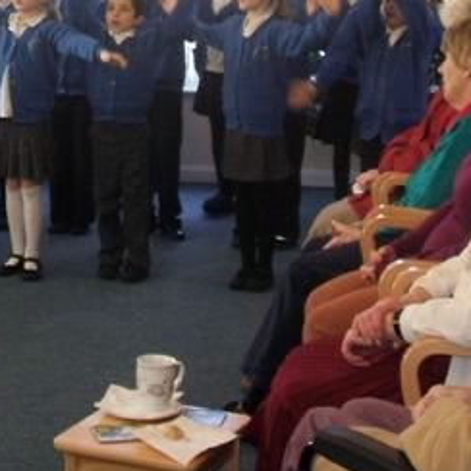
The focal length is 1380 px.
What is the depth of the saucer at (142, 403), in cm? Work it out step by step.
Edge pixels: (99, 400), (181, 411)
True size ≈ 16.8 cm
Apparent size = √((181 - 99)² + (411 - 400)²) = 83 px
Depth = focal length · true size / apparent size = 1380 · 16.8 / 83 = 279.3 cm
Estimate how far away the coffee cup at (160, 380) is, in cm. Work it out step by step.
Edge pixels: (160, 353), (161, 408)
True size ≈ 11.2 cm
Apparent size = √((161 - 160)² + (408 - 353)²) = 55 px
Depth = focal length · true size / apparent size = 1380 · 11.2 / 55 = 281.0 cm
